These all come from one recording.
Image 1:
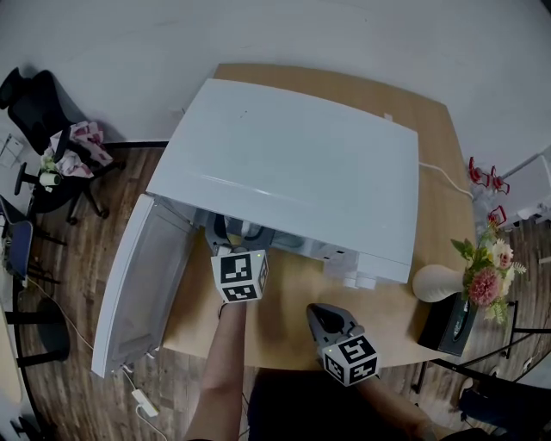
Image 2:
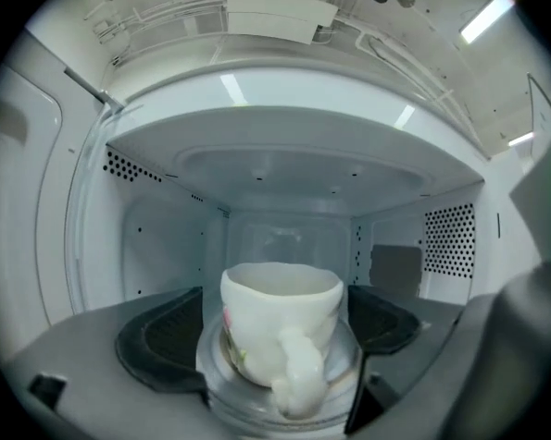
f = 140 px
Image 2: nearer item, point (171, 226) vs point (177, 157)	Point (177, 157)
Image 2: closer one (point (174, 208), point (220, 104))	Point (220, 104)
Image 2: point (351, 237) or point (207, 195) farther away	Point (351, 237)
